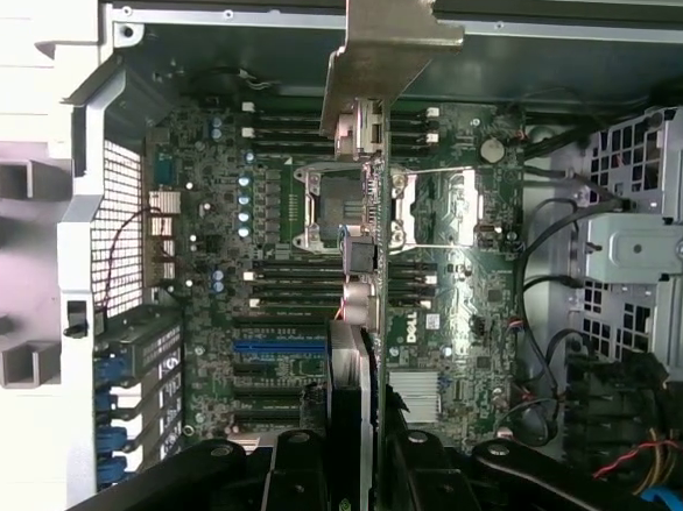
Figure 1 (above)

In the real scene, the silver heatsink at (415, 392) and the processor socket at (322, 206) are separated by 18 cm, point to point.
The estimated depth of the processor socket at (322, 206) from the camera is 38 cm.
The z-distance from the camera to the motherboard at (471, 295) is 39 cm.
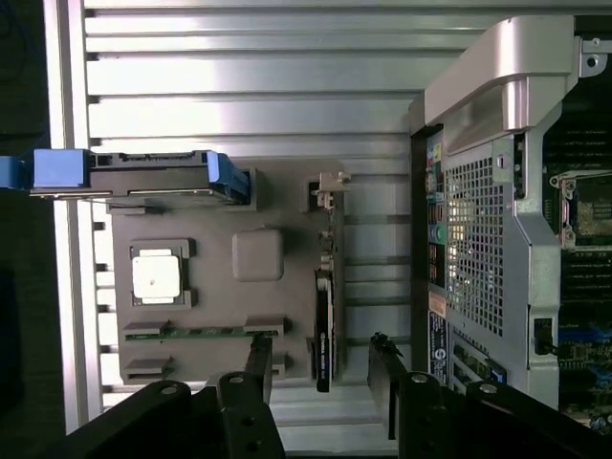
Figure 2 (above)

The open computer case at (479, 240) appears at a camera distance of 25 cm.
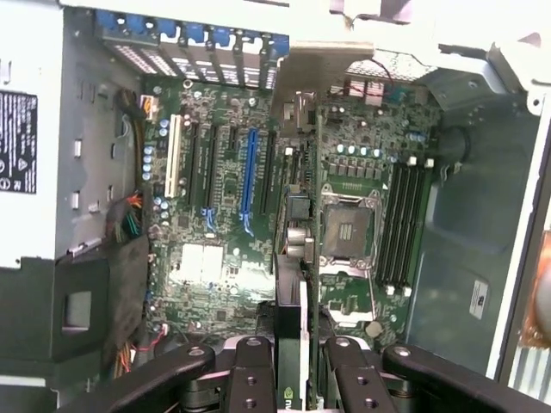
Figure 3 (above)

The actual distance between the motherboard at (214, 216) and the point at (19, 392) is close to 22 cm.
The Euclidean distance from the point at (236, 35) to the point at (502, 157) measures 23 cm.
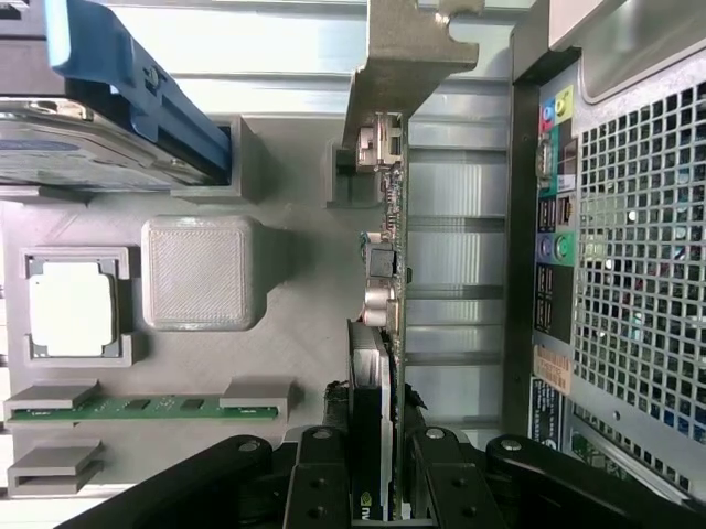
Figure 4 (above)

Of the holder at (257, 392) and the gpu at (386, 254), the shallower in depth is the gpu.
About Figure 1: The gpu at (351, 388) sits 12 cm from the camera.
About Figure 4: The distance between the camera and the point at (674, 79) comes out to 14 cm.
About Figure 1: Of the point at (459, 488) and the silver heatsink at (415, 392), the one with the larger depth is the silver heatsink at (415, 392).
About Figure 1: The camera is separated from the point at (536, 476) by 9 cm.
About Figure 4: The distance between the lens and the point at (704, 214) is 13 cm.
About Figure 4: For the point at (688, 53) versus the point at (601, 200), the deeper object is the point at (601, 200).
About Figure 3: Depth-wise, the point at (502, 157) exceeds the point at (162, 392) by 19 cm.
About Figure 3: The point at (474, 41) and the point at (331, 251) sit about 24 cm from each other.
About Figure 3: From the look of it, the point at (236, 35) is 25 cm from the camera.
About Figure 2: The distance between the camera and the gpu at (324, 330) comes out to 29 cm.
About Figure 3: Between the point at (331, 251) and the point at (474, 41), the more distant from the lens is the point at (331, 251).
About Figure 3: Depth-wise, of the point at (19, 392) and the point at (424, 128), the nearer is the point at (19, 392).
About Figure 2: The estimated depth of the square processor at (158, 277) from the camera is 34 cm.
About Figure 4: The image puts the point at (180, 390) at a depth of 25 cm.
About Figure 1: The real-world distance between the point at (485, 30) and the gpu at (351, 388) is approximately 20 cm.
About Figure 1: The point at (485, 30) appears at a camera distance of 24 cm.
